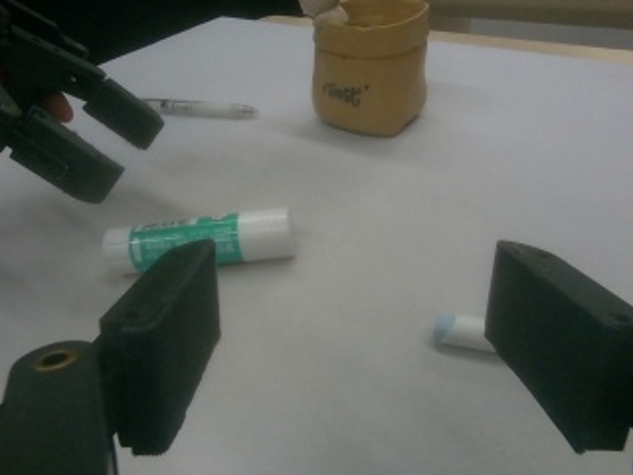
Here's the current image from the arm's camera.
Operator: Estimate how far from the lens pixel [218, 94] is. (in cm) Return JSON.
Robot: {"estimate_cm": 41.6}
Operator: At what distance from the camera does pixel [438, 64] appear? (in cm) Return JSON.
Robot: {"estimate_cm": 41.5}
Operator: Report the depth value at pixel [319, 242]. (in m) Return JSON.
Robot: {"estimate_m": 0.236}
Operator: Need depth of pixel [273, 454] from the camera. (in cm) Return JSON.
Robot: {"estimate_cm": 15.2}
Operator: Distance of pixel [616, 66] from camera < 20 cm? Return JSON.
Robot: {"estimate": false}
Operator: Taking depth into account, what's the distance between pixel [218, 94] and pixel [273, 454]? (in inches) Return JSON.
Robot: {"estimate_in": 13.8}
